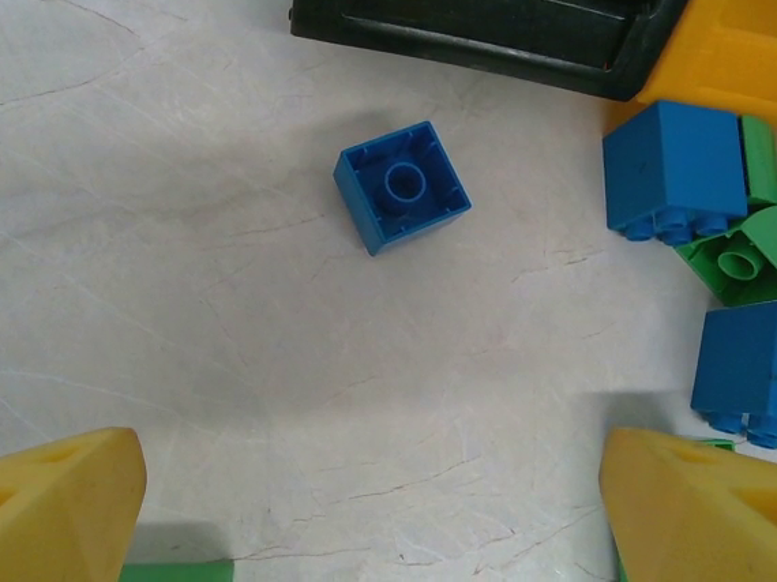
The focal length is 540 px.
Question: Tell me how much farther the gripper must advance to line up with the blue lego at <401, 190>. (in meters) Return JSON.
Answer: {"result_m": 0.098}

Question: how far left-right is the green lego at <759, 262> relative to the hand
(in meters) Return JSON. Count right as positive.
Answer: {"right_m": 0.137}

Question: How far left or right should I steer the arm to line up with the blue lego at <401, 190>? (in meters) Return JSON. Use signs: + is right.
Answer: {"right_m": 0.010}

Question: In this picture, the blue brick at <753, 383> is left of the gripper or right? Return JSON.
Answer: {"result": "right"}

